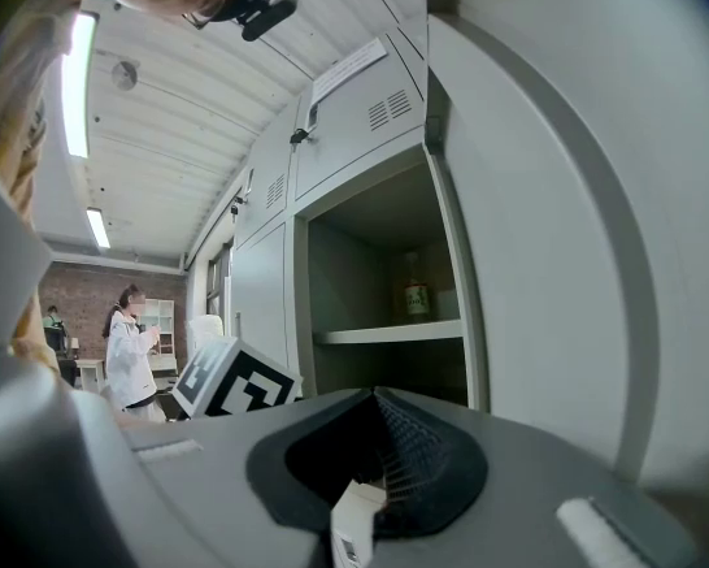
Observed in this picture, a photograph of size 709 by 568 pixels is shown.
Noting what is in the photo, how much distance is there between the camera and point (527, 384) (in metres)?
0.086

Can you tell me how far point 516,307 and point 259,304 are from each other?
41.1cm

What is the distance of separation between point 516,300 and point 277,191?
0.451m

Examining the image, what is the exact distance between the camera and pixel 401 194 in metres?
0.313

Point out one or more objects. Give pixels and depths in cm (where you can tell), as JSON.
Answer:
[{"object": "bottle", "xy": [413, 287], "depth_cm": 51.8}, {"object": "small white tag", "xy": [348, 534]}]

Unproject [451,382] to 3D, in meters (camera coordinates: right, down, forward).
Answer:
(0.274, 0.283, 0.483)

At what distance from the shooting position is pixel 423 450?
5.9cm

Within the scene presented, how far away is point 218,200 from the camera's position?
6.993 feet

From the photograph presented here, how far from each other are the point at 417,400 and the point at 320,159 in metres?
0.369

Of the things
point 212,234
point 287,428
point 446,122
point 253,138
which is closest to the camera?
point 287,428

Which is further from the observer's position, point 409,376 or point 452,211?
point 409,376

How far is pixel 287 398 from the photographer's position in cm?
14.9

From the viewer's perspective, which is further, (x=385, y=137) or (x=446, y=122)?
(x=385, y=137)

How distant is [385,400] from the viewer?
8.9 cm

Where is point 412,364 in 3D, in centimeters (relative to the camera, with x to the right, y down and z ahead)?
(17.7, 25.0, 56.1)

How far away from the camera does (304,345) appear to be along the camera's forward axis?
298 mm

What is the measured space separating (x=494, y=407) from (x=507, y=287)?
104 millimetres

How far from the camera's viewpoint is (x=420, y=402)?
0.279 ft
